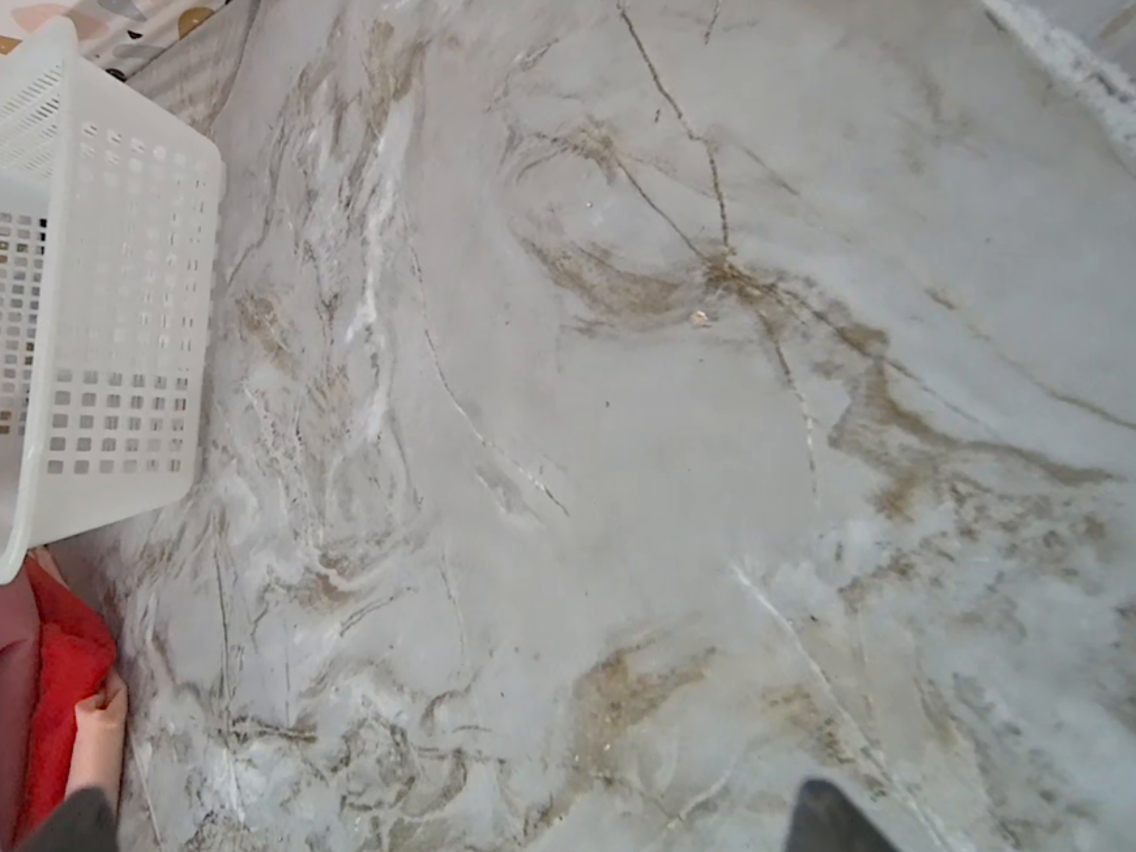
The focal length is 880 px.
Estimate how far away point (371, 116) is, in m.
0.407
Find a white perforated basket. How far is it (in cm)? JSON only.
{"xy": [65, 219], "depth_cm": 40.4}
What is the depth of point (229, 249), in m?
0.500
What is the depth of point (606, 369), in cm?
28.7
